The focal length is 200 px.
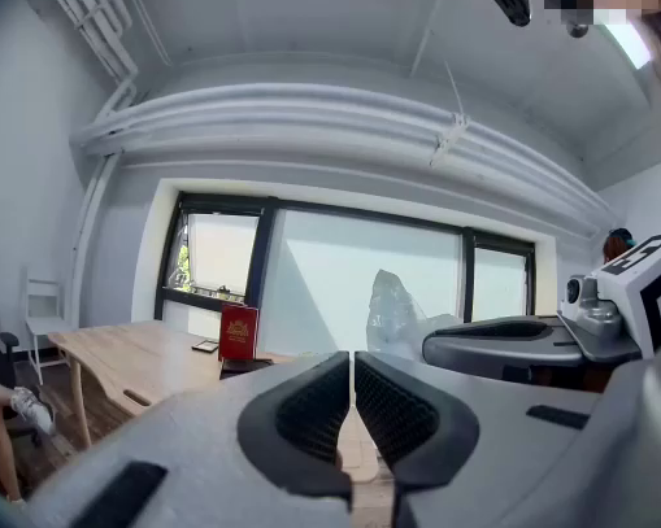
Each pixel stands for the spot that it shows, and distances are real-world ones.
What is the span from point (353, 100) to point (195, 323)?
74.04 inches

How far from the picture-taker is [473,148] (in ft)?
2.836

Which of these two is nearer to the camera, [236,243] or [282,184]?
[282,184]

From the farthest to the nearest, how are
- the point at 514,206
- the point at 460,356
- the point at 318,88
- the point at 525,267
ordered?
the point at 525,267, the point at 514,206, the point at 318,88, the point at 460,356

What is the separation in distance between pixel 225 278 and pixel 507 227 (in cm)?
244.3

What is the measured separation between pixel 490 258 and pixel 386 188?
1172 millimetres

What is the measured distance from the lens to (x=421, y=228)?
58.66 inches

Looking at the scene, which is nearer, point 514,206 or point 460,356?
point 460,356

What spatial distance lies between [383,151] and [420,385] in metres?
1.277

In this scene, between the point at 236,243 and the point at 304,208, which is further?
the point at 236,243

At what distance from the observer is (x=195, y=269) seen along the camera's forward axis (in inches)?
65.54

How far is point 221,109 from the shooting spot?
2.913 ft

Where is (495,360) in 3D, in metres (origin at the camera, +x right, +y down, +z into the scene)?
(0.089, 0.054, 0.080)

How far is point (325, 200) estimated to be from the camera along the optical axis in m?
1.406

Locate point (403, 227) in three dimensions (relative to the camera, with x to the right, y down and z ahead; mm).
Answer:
(587, -295, 1500)

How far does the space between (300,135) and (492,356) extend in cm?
123.0

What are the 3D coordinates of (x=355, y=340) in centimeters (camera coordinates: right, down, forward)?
(18.0, 58.3, 142.4)

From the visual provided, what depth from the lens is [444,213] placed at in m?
1.254

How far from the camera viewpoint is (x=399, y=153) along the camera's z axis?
3.455ft

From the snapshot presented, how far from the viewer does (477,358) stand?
3.53 inches

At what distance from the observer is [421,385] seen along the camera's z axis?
0.063 metres

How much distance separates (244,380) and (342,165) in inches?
53.17

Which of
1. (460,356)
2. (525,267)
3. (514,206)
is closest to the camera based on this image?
(460,356)
